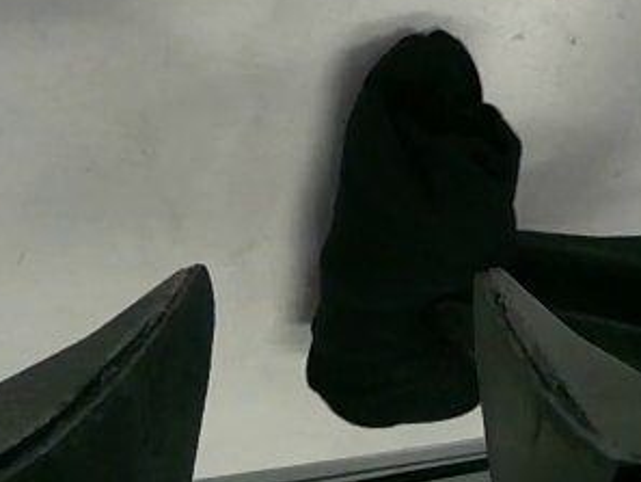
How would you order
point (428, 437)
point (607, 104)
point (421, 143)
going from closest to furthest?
point (421, 143), point (607, 104), point (428, 437)

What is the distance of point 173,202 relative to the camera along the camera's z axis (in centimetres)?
23.7

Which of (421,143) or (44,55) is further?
(421,143)

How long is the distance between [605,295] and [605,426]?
0.587ft

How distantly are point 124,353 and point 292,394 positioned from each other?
8.50 inches

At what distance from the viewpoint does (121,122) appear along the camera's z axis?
0.703ft

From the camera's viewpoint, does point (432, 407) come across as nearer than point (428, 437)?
Yes

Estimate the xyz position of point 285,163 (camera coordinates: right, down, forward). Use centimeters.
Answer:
(-1.0, -2.3, 24.7)

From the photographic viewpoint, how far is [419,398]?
268 mm

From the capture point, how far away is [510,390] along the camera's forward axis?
11.0 cm

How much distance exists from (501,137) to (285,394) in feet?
0.444

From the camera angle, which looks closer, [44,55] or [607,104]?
[44,55]

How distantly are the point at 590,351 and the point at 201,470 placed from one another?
0.240 metres

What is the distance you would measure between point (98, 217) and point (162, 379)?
0.399 feet

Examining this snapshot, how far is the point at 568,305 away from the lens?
254 millimetres

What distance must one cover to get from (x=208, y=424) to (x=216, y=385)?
0.064 ft

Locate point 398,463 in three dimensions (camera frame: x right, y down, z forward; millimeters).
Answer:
(35, 99, 386)

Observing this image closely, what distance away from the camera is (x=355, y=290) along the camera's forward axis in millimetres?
243

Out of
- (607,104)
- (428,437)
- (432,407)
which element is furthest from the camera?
(428,437)

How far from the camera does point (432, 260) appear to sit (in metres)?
0.233

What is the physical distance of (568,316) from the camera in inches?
9.16

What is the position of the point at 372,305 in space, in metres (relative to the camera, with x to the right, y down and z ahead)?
(0.015, 0.018, 0.243)

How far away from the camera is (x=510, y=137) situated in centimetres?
22.9
